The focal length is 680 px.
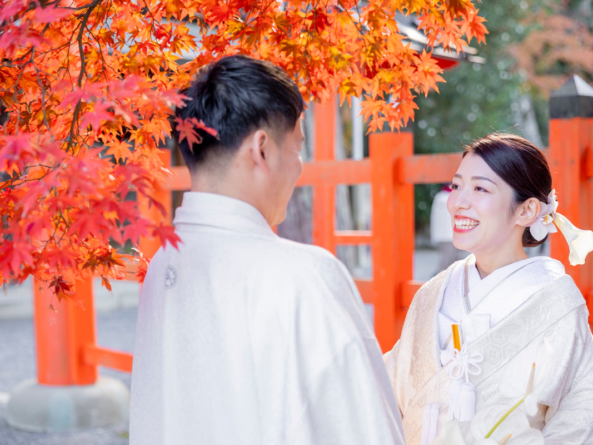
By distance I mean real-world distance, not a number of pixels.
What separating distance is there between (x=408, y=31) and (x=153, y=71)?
124 inches

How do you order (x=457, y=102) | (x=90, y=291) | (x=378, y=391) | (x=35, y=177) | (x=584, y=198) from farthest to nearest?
(x=457, y=102) → (x=90, y=291) → (x=584, y=198) → (x=35, y=177) → (x=378, y=391)

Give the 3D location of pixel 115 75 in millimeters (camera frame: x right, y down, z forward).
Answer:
(-519, -421, 1932)

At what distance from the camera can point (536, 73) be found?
48.1 ft

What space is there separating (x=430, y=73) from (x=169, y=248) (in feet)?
3.70

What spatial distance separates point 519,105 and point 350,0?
1333 centimetres

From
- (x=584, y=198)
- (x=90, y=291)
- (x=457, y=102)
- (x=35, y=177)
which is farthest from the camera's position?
(x=457, y=102)

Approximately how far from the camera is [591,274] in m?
2.74

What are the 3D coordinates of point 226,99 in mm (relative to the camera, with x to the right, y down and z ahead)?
(-130, -227, 1249)

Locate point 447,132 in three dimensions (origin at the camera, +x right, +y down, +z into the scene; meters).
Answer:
(2.98, -1.78, 13.34)

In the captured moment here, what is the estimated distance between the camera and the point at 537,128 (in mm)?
15688

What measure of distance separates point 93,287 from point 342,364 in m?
3.70

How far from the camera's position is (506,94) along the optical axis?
12.6m

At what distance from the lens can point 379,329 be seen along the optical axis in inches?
130

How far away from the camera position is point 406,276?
11.0 ft

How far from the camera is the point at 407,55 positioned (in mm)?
2080

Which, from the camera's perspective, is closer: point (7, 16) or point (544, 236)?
point (7, 16)

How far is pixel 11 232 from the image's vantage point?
124cm

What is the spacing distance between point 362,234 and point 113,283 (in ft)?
16.9

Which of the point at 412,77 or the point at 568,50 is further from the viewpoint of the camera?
the point at 568,50

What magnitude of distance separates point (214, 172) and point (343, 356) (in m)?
0.42

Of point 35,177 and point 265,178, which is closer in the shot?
point 265,178

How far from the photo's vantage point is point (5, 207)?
1547 mm
